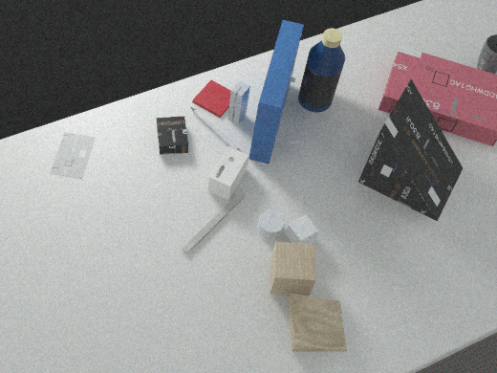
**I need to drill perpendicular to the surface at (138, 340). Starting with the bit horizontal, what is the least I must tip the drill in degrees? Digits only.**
90

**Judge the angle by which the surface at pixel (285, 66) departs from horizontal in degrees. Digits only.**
0

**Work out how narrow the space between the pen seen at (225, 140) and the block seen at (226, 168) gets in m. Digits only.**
0.014

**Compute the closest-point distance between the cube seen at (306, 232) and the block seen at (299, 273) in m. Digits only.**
0.017

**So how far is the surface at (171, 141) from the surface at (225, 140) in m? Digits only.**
0.093

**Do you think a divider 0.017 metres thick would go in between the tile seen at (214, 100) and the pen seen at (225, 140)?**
no

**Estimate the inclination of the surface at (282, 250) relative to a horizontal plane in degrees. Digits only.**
0

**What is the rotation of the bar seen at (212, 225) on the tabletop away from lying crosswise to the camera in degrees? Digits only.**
51

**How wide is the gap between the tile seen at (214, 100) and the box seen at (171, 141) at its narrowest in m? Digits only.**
0.048

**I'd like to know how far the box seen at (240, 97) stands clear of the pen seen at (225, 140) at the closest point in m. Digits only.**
0.029

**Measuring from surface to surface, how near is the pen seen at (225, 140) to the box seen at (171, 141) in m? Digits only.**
0.026

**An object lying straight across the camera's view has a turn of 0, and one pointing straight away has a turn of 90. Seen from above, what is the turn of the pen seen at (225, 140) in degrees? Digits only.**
47

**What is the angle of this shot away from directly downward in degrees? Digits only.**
33

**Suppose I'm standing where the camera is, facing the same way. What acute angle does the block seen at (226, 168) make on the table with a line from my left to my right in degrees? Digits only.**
65

